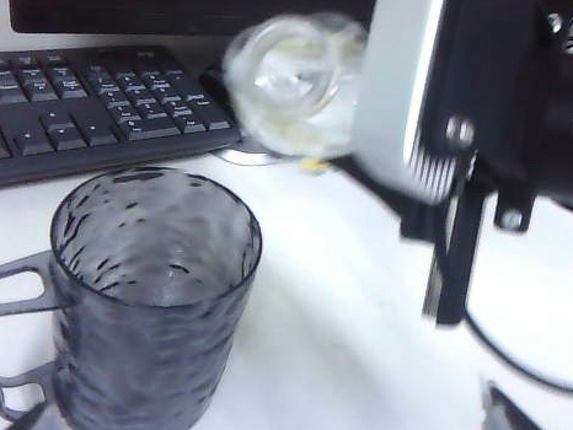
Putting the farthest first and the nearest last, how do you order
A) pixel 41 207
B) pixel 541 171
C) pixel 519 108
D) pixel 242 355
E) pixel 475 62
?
pixel 41 207 > pixel 242 355 > pixel 541 171 > pixel 519 108 > pixel 475 62

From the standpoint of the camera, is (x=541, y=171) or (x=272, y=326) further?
(x=272, y=326)

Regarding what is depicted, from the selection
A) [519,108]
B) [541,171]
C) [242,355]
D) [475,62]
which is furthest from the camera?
[242,355]

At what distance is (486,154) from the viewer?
0.508 ft

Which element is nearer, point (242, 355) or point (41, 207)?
point (242, 355)

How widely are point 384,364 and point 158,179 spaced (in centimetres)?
17.4

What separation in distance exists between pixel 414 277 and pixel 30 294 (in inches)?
8.88

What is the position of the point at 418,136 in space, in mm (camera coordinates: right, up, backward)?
(35, 21, -144)

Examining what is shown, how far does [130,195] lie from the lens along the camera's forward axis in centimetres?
20.0

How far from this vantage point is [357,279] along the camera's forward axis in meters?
0.35

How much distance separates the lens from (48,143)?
13.79 inches

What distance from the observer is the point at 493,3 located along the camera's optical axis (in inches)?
5.68

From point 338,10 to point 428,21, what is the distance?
0.31 m

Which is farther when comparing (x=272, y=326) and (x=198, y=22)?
(x=198, y=22)

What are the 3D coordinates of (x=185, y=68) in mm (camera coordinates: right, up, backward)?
(-83, 120, -458)

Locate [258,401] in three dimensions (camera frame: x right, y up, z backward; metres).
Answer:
(-0.013, -0.089, -0.273)

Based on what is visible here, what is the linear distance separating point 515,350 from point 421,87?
253 millimetres

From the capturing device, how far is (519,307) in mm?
370

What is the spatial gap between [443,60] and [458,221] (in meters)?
0.08

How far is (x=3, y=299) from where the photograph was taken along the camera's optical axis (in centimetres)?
28.3

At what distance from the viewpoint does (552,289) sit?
1.293ft

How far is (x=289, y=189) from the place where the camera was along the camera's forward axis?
1.332 ft

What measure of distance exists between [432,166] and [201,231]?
9.8 cm
